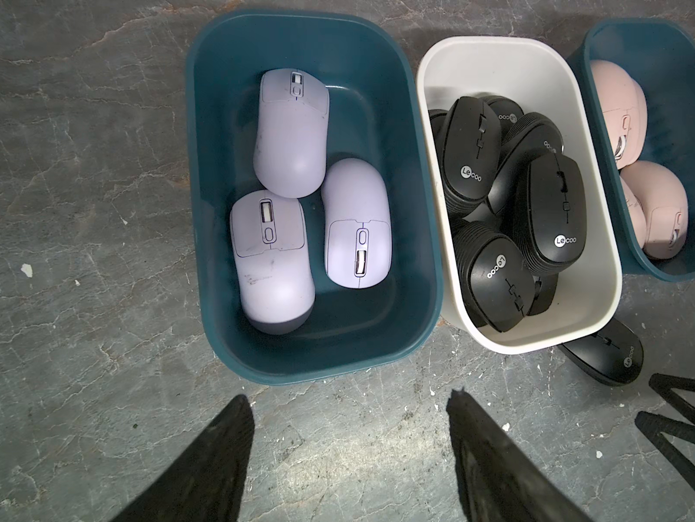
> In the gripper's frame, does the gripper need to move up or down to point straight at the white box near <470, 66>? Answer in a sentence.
In the tool frame, pointing straight at the white box near <470, 66> requires the gripper to move up.
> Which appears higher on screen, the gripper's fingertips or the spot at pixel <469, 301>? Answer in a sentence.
The spot at pixel <469, 301> is higher in the photo.
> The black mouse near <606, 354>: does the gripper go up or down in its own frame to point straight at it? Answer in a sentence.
In the gripper's frame, pointing straight at the black mouse near <606, 354> requires the gripper to move down.
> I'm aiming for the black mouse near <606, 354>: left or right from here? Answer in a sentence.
To bring the tool in line with the black mouse near <606, 354>, nudge it right.
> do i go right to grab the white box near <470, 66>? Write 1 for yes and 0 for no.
1
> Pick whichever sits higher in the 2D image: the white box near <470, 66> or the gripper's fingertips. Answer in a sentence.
The white box near <470, 66> is higher in the 2D image.
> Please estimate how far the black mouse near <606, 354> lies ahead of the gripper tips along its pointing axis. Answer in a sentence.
For the fingertips to be even with the black mouse near <606, 354>, the arm must advance 151 mm.
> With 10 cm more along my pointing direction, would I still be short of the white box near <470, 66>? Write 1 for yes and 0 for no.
1
